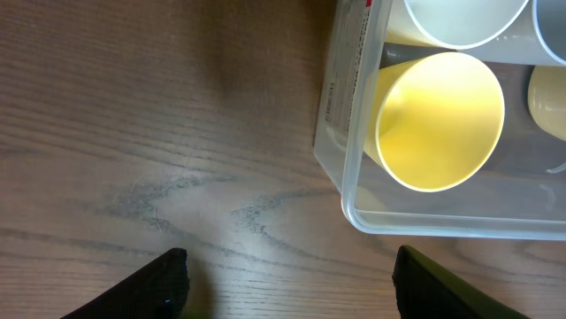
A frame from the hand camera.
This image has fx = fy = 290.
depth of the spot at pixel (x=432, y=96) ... 20.0cm
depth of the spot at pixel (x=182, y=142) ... 21.7cm
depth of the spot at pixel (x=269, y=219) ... 25.0cm
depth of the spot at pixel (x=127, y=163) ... 21.4cm
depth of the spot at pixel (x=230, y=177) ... 23.3cm
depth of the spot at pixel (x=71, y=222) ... 21.9cm
